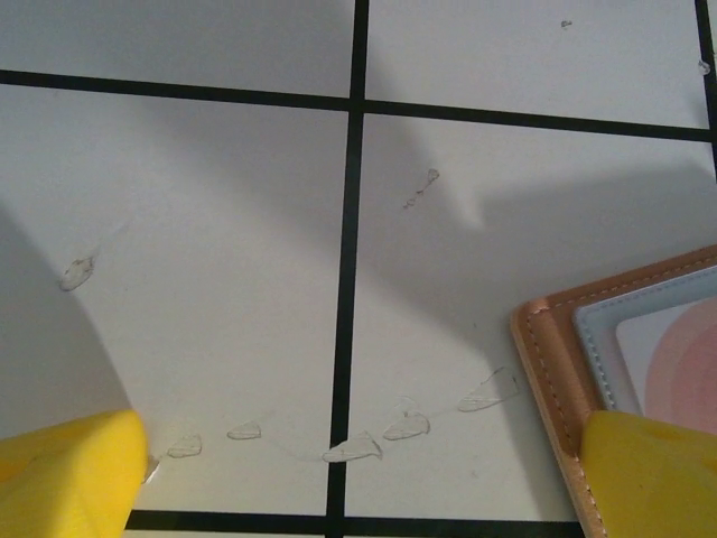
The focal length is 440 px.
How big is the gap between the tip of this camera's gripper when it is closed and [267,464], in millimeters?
23

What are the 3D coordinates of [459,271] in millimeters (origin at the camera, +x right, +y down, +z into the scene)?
(25, 0, 108)

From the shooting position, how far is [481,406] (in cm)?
10.2

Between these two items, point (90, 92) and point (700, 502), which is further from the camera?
point (90, 92)

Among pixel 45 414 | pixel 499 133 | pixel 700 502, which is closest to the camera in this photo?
pixel 700 502

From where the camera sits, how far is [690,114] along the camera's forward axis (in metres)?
0.122

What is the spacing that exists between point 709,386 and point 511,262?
53mm

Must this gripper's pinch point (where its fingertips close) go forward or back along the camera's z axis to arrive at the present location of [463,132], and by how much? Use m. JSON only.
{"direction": "forward", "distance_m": 0.022}

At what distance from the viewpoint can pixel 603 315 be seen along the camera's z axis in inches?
4.20

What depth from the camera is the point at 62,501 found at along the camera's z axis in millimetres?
70

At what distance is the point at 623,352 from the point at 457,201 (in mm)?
53

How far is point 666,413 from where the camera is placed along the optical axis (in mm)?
101

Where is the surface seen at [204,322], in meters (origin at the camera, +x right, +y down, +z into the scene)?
(-0.035, 0.012, 0.102)

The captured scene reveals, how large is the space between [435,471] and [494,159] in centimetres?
7.8

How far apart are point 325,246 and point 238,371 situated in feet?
0.116

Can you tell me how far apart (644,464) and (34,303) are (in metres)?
0.128

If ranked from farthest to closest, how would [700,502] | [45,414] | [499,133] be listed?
1. [499,133]
2. [45,414]
3. [700,502]

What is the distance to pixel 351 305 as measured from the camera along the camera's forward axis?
10.5 cm

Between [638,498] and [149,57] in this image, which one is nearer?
[638,498]

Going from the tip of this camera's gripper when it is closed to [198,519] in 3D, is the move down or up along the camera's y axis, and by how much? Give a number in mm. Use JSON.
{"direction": "down", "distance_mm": 19}

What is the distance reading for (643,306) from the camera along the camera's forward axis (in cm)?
10.8

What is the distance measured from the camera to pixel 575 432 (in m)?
0.099

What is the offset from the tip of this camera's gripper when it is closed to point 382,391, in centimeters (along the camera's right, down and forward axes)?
(0.5, -0.7, 0.8)

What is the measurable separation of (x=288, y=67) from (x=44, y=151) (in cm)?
6.4

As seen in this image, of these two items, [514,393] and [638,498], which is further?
[514,393]

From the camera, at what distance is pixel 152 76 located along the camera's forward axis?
11.3cm

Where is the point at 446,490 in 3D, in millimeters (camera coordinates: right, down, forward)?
(20, 49, 98)
